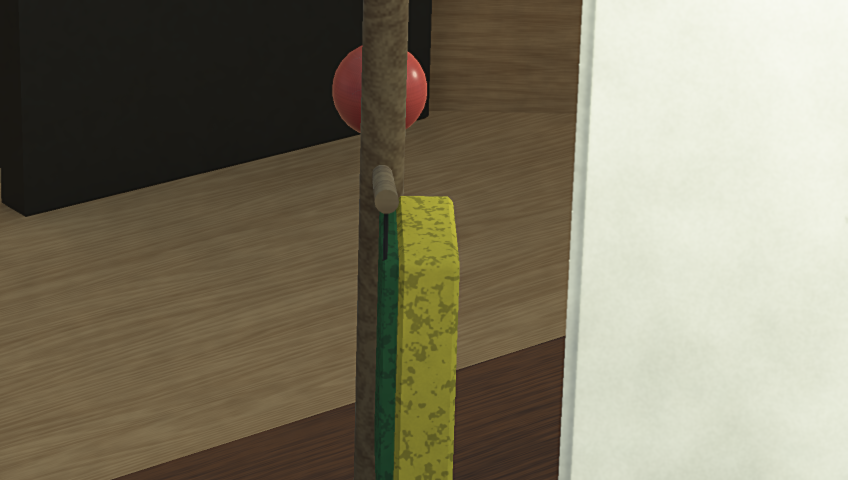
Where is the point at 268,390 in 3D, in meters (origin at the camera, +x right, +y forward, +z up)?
(-0.169, 3.040, -0.164)

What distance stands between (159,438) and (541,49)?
1131 mm

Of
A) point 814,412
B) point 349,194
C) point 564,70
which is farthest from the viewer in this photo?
point 564,70

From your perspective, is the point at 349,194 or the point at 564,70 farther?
the point at 564,70

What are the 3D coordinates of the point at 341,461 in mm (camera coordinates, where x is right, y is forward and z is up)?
(-44, 1480, -117)

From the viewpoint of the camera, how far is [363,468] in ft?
3.990

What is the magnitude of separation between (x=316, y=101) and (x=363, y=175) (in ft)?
8.395

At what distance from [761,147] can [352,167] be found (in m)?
3.092

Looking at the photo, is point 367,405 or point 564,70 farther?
point 564,70

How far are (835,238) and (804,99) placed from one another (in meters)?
0.031

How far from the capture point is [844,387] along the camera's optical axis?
0.603m

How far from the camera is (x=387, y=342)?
1019mm

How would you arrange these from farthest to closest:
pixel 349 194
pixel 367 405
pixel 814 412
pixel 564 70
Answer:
pixel 564 70
pixel 349 194
pixel 367 405
pixel 814 412

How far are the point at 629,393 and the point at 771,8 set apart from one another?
0.312 ft

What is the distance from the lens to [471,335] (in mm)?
3189

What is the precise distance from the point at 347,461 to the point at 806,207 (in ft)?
2.974

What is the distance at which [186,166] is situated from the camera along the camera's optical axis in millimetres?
3614

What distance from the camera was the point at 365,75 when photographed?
3.774ft

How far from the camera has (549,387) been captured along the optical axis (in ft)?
5.156

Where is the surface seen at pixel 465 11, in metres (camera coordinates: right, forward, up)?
(0.057, 3.833, 0.313)

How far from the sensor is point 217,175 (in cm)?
363.4

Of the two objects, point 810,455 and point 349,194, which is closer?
point 810,455

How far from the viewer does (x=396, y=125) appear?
1156mm
